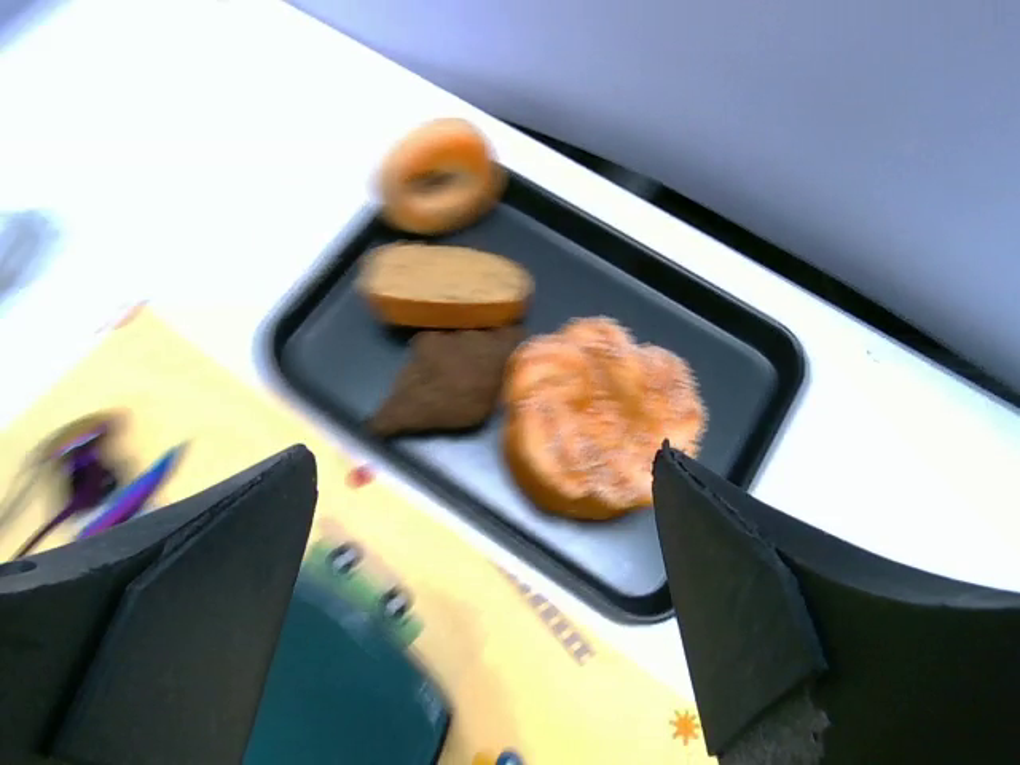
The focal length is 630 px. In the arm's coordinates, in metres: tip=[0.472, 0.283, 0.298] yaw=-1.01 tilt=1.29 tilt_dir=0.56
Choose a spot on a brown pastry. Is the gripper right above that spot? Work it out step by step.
Brown pastry: at (451, 378)
Going straight down, the gripper lands at: (490, 584)
Error right in the image ≈ -0.027 m
Error up in the image ≈ 0.122 m
Image right, in the arm's axes = (cos(yaw), sin(yaw)) = (cos(-1.01), sin(-1.01)) = (0.532, -0.847)
Image up, in the arm's axes = (-sin(yaw), cos(yaw)) = (0.847, 0.532)
Move = error right · image right + error up · image up = -0.027 · (0.532, -0.847) + 0.122 · (0.847, 0.532) = (0.089, 0.088) m
Goal = tip + move = (0.472, 0.283) + (0.089, 0.088) = (0.561, 0.371) m
Length of the move = √(0.089² + 0.088²) = 0.125 m
Lined up (within 0.02 m)? 0.125 ≥ 0.02, so no
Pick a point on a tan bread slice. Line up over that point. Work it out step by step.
Tan bread slice: at (416, 286)
Going straight down, the gripper lands at: (490, 584)
Error right in the image ≈ -0.057 m
Error up in the image ≈ 0.201 m
Image right, in the arm's axes = (cos(yaw), sin(yaw)) = (cos(-1.01), sin(-1.01)) = (0.532, -0.847)
Image up, in the arm's axes = (-sin(yaw), cos(yaw)) = (0.847, 0.532)
Move = error right · image right + error up · image up = -0.057 · (0.532, -0.847) + 0.201 · (0.847, 0.532) = (0.140, 0.155) m
Goal = tip + move = (0.472, 0.283) + (0.140, 0.155) = (0.612, 0.438) m
Length of the move = √(0.140² + 0.155²) = 0.209 m
Lined up to begin with (within 0.02 m)? 0.209 ≥ 0.02, so no
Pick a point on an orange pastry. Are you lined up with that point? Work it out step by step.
Orange pastry: at (593, 399)
Going straight down, the gripper lands at: (490, 584)
Error right in the image ≈ 0.059 m
Error up in the image ≈ 0.098 m
Image right, in the arm's axes = (cos(yaw), sin(yaw)) = (cos(-1.01), sin(-1.01)) = (0.532, -0.847)
Image up, in the arm's axes = (-sin(yaw), cos(yaw)) = (0.847, 0.532)
Move = error right · image right + error up · image up = 0.059 · (0.532, -0.847) + 0.098 · (0.847, 0.532) = (0.114, 0.002) m
Goal = tip + move = (0.472, 0.283) + (0.114, 0.002) = (0.586, 0.285) m
Length of the move = √(0.114² + 0.002²) = 0.114 m
Lined up (within 0.02 m)? 0.114 ≥ 0.02, so no
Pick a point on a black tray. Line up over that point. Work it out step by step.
Black tray: at (338, 357)
Going straight down, the gripper lands at: (490, 584)
Error right in the image ≈ -0.113 m
Error up in the image ≈ 0.156 m
Image right, in the arm's axes = (cos(yaw), sin(yaw)) = (cos(-1.01), sin(-1.01)) = (0.532, -0.847)
Image up, in the arm's axes = (-sin(yaw), cos(yaw)) = (0.847, 0.532)
Move = error right · image right + error up · image up = -0.113 · (0.532, -0.847) + 0.156 · (0.847, 0.532) = (0.072, 0.179) m
Goal = tip + move = (0.472, 0.283) + (0.072, 0.179) = (0.544, 0.462) m
Length of the move = √(0.072² + 0.179²) = 0.193 m
Lined up to begin with (within 0.02 m)? 0.193 ≥ 0.02, so no
